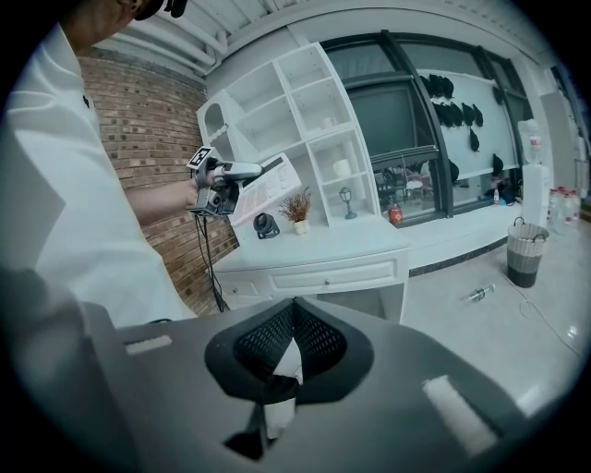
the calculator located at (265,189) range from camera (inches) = 8.0
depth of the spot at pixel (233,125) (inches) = 29.4
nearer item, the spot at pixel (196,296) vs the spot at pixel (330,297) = spot at pixel (196,296)
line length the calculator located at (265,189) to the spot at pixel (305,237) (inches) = 22.8
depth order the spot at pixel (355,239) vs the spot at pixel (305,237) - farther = spot at pixel (305,237)
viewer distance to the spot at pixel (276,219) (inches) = 43.5
